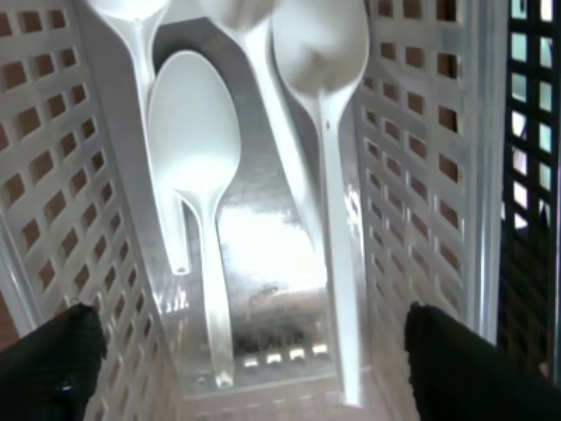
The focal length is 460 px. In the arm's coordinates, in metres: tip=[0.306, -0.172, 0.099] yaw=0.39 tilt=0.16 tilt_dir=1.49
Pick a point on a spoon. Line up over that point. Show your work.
Spoon: pixel (194, 124)
Going straight down, the gripper lands at: (229, 174)
Offset right in the image ≈ -0.014 m
Offset up in the image ≈ 0.021 m
Image right, in the arm's axes = (cos(yaw), sin(yaw)) = (cos(0.39), sin(0.39)) = (0.925, 0.380)
Image up, in the arm's axes = (-sin(yaw), cos(yaw)) = (-0.380, 0.925)
Move = offset right · image right + offset up · image up = -0.014 · (0.925, 0.380) + 0.021 · (-0.380, 0.925) = (-0.021, 0.014) m
Goal = tip + move = (0.306, -0.172) + (-0.021, 0.014) = (0.285, -0.158) m
Length of the move = √((-0.021)² + 0.014²) = 0.025 m
Already lined up (within 0.02 m)? 0.025 ≥ 0.02, so no
